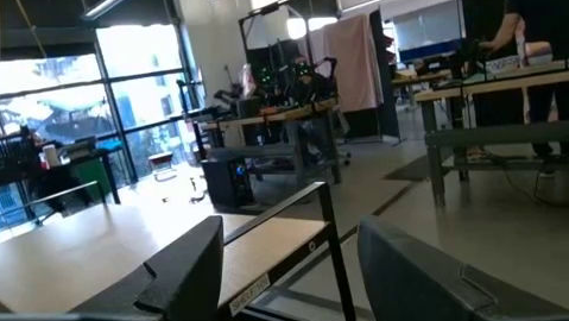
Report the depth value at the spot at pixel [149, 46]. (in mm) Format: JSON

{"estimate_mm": 4472}

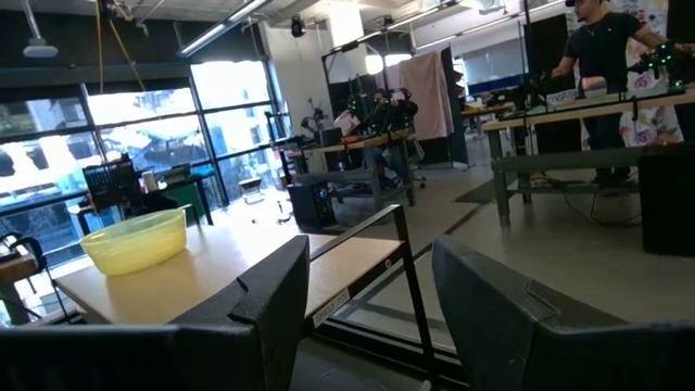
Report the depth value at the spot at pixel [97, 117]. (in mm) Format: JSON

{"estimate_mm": 3728}

